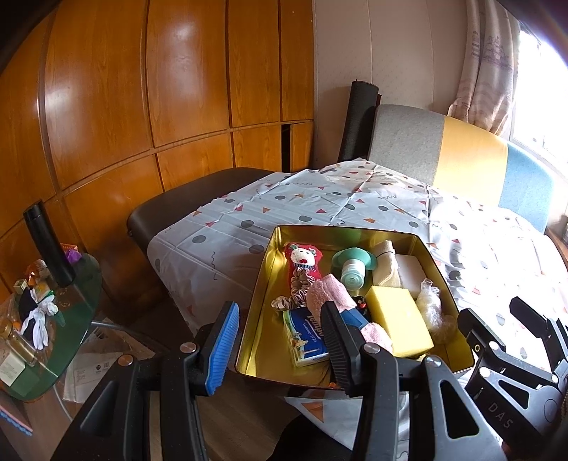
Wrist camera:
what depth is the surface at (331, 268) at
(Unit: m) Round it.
I'd estimate 0.36 m.
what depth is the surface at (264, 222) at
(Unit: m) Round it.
I'd estimate 0.50 m.
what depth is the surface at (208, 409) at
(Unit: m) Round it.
I'd estimate 0.57 m.
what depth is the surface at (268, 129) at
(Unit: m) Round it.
I'd estimate 1.08 m.
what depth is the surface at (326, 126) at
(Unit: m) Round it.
I'd estimate 1.35 m.
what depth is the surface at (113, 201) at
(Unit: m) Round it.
I'd estimate 0.60 m.
